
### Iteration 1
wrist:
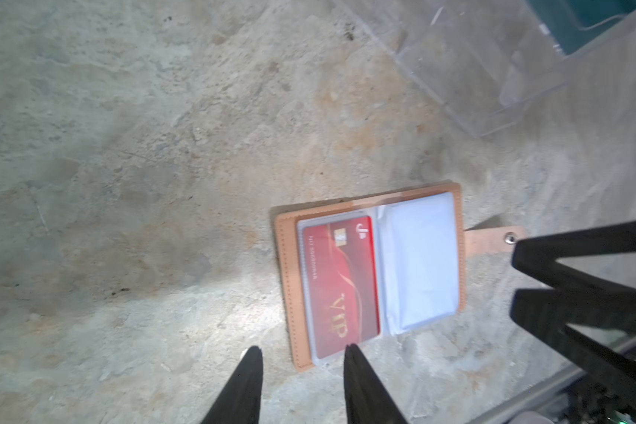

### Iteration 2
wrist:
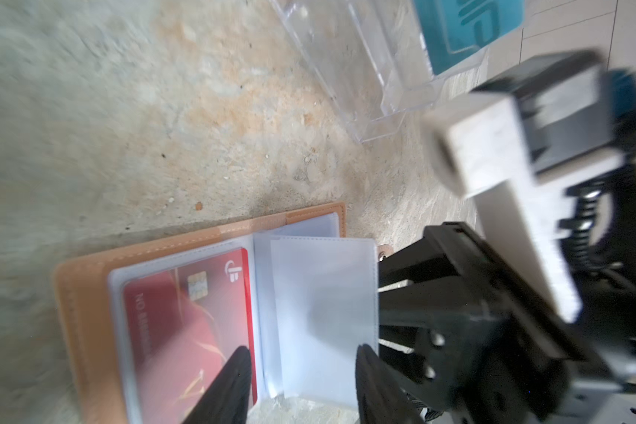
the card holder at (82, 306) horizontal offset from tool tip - Left 7.9cm.
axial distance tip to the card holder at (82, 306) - 0.6cm.
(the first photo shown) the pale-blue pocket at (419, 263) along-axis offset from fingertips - 10.3cm.
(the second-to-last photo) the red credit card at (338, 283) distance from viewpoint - 18.4cm.
